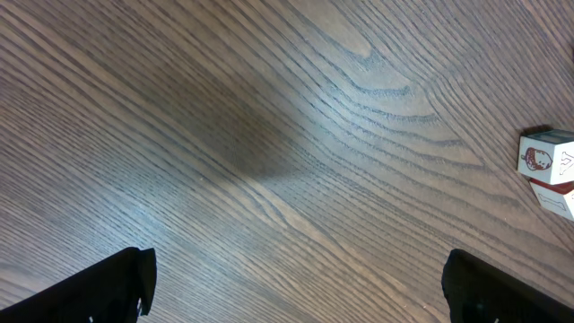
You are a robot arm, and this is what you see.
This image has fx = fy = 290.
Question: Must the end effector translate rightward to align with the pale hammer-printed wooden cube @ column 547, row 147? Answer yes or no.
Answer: yes

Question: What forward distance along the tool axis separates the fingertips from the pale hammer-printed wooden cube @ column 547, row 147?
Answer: around 0.120 m

